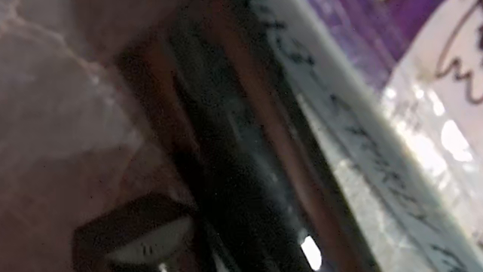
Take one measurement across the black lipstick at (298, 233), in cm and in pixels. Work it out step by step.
Actual span ≈ 1.9 cm
Opposite edges: (233, 269), (348, 206)
Apparent span = sqrt((348 - 233)^2 + (269 - 206)^2) = 131 px
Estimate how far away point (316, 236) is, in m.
0.073
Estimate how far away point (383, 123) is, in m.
0.068
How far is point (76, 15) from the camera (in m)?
0.074
